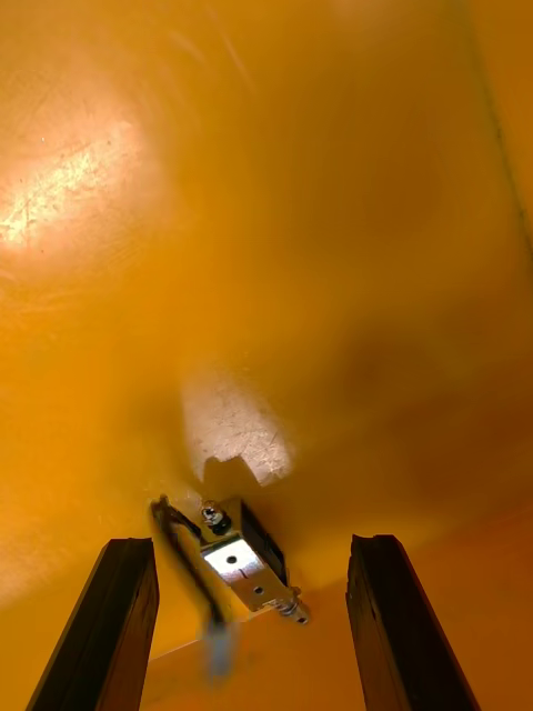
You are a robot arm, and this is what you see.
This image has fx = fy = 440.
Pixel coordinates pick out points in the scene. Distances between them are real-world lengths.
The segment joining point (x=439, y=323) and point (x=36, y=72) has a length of 0.10 m.
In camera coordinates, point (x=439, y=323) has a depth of 0.11 m.
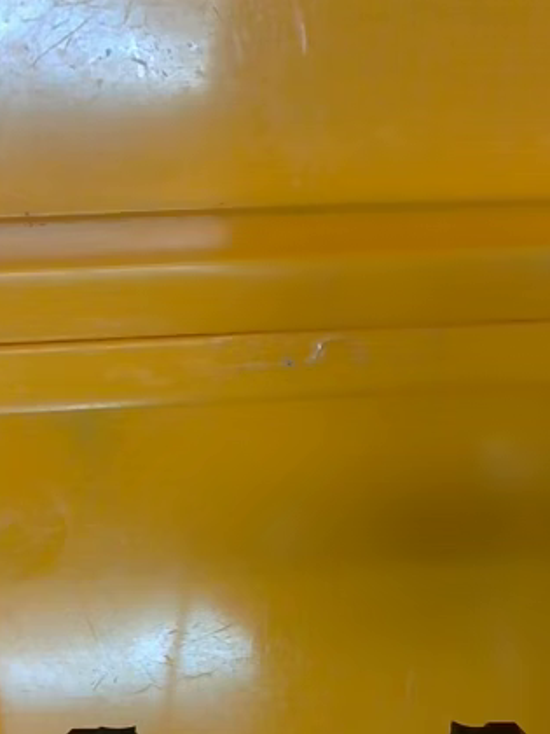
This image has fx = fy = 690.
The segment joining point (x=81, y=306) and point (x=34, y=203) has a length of 0.07 m.
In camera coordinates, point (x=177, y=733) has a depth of 0.25 m.
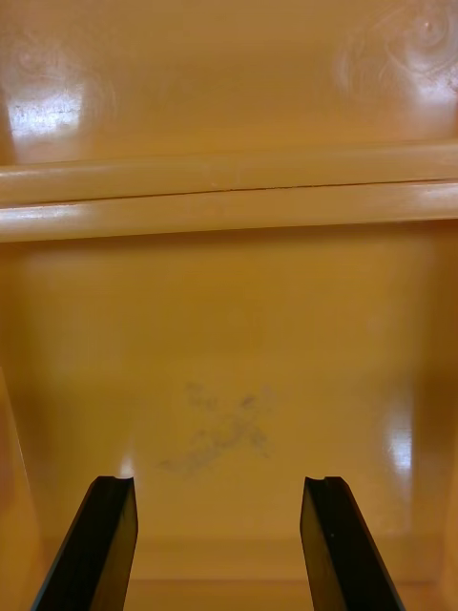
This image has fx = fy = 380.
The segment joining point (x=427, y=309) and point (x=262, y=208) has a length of 0.14 m.
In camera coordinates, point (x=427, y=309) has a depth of 0.23 m.
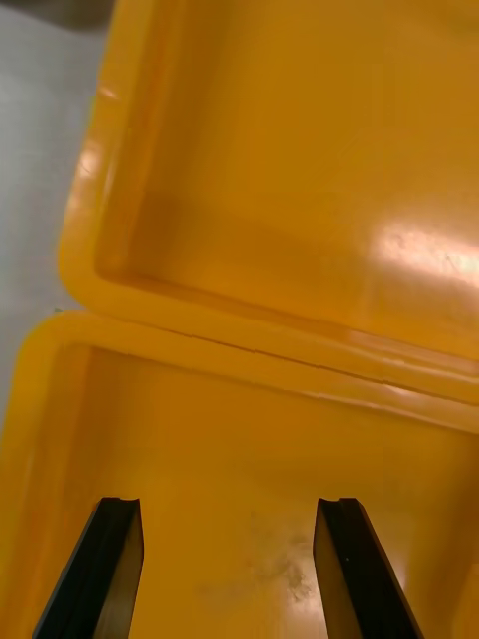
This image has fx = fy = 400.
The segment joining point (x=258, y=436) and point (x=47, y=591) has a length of 0.17 m.
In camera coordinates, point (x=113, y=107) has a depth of 0.17 m.
